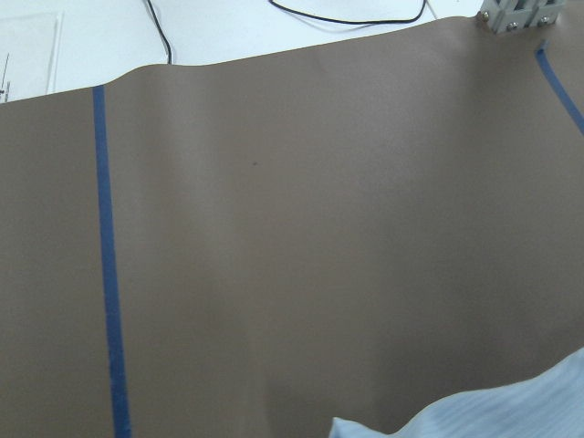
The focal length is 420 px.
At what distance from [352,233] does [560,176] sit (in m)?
0.17

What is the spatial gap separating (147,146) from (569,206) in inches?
13.31

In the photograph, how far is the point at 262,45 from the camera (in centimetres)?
54.8

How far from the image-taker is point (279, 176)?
0.34m

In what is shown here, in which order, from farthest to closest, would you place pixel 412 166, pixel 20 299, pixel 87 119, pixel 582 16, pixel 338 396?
1. pixel 582 16
2. pixel 87 119
3. pixel 412 166
4. pixel 20 299
5. pixel 338 396

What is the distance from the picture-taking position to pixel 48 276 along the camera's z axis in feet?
1.00

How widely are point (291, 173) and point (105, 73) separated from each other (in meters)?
0.33

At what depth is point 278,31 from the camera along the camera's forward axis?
0.56 m

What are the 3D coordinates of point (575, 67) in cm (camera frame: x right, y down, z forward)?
(25.9, -14.1, 38.7)

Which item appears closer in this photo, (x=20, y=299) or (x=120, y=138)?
(x=20, y=299)

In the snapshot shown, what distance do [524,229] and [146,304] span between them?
28.0 cm

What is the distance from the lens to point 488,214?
32.2 centimetres

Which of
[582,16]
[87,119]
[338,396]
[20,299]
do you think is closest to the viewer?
[338,396]

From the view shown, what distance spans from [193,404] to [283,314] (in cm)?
8.0

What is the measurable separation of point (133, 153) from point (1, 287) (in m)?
0.14

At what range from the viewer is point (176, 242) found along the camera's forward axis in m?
0.32

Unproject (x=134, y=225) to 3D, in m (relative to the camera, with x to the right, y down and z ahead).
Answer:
(-0.119, 0.003, 0.321)

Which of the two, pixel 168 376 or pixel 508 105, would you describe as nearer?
pixel 168 376

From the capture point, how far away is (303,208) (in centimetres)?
32.6

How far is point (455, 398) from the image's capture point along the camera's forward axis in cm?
24.5

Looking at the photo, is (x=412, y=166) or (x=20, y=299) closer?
(x=20, y=299)

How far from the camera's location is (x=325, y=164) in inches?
13.53

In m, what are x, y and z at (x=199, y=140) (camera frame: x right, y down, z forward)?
(-0.078, -0.067, 0.354)
